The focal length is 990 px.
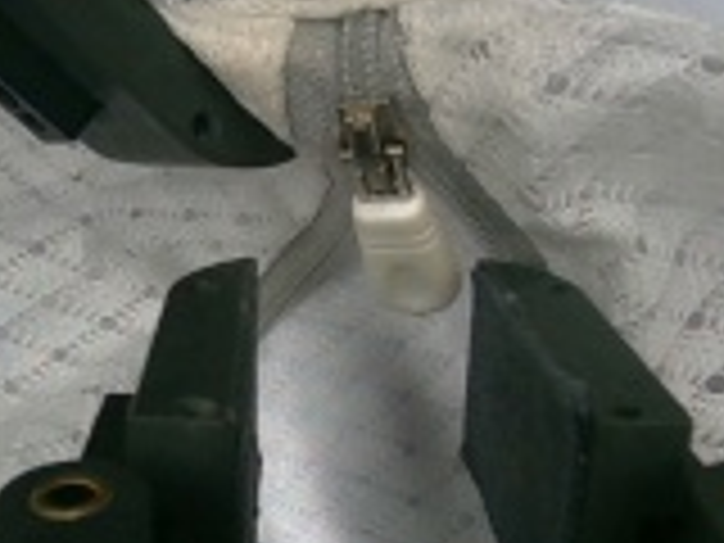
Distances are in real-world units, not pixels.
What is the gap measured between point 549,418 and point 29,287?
0.094 m

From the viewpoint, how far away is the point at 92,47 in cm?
8.8

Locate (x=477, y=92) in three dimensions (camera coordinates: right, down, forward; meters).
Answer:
(0.010, -0.016, 0.087)

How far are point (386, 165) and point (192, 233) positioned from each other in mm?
52

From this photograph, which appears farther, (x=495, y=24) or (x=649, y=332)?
(x=649, y=332)

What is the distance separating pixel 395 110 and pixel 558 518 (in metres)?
0.039

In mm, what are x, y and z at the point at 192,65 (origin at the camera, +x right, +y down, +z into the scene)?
(-17, -20, 95)

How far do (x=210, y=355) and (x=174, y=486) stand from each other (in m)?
0.012

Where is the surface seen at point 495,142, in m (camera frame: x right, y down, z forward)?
(0.012, -0.012, 0.090)

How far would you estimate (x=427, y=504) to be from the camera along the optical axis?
0.125 meters

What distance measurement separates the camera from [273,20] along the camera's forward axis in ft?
0.284

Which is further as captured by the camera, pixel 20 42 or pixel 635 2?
pixel 635 2

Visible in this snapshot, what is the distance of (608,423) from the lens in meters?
0.064

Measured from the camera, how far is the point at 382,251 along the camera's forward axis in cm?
9.2

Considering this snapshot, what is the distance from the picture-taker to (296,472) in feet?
0.418

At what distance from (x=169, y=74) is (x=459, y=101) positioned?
0.028 metres

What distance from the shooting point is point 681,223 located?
11.2cm

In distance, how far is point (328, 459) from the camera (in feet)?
0.417

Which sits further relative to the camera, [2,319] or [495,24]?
[2,319]

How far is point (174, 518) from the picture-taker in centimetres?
6.5
